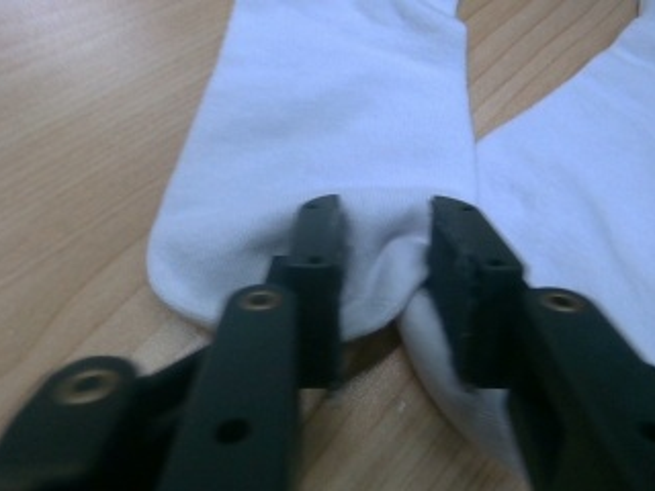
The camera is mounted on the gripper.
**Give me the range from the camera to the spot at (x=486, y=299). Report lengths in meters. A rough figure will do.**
0.08 m, roughly.

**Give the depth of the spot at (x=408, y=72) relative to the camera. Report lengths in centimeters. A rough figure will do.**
Around 14 cm.

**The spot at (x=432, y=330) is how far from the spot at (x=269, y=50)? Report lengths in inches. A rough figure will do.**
Straight line: 4 in.

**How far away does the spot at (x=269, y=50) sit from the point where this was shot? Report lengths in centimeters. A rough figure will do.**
Its depth is about 14 cm.

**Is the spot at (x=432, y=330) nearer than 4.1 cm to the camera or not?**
nope

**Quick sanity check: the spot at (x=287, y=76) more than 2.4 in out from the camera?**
yep

